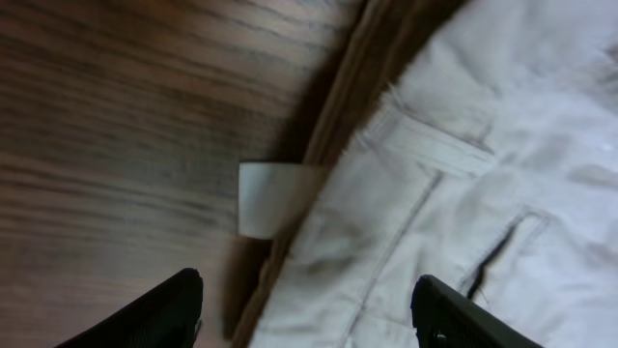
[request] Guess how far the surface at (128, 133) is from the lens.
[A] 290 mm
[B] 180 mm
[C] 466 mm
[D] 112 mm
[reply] [D]
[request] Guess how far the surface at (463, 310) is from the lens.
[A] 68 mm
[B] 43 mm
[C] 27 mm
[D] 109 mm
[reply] [A]
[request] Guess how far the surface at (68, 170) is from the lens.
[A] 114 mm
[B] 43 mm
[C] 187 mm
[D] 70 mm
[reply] [A]
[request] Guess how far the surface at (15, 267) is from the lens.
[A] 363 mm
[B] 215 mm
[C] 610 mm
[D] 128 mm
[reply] [D]
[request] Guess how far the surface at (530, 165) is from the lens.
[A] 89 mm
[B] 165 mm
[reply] [B]
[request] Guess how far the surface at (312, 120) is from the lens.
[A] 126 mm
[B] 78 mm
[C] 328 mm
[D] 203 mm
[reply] [A]
